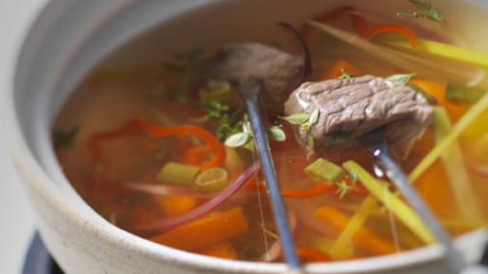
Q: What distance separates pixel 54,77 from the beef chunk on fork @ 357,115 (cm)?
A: 11.1
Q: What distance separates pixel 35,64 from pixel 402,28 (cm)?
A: 12.2
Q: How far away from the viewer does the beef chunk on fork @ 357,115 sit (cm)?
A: 42.6
